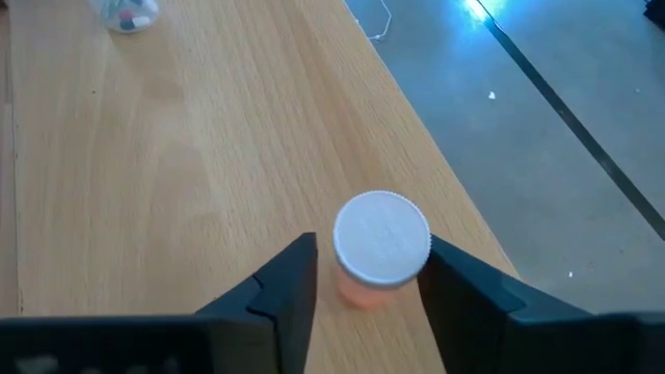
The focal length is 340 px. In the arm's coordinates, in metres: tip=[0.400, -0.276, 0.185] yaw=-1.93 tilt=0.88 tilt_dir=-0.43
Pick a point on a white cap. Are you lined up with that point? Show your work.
White cap: pixel (379, 246)
Where the gripper would land, going straight down: (372, 245)
Offset right in the image ≈ -0.002 m
Offset up in the image ≈ -0.008 m
Image right, in the arm's axes = (cos(yaw), sin(yaw)) = (cos(-1.93), sin(-1.93)) = (-0.352, -0.936)
Image up, in the arm's axes = (-sin(yaw), cos(yaw)) = (0.936, -0.352)
Move = offset right × image right + offset up × image up = -0.002 × (-0.352, -0.936) + (-0.008) × (0.936, -0.352) = (-0.007, 0.005) m
Goal = tip + move = (0.400, -0.276) + (-0.007, 0.005) = (0.393, -0.271) m
Distance to move = √((-0.007)² + 0.005²) = 0.009 m
Lined up (within 0.02 m)? 0.009 < 0.02, so yes
